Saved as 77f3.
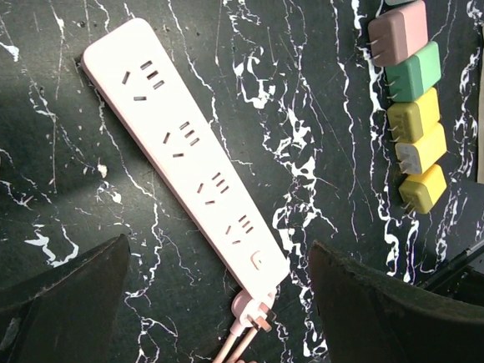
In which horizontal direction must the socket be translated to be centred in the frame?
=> Right
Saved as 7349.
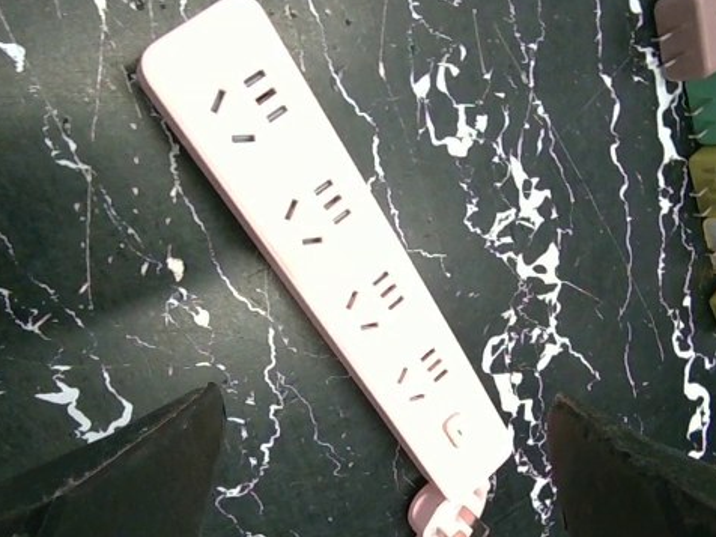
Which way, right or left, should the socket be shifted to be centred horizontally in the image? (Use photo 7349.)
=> Right
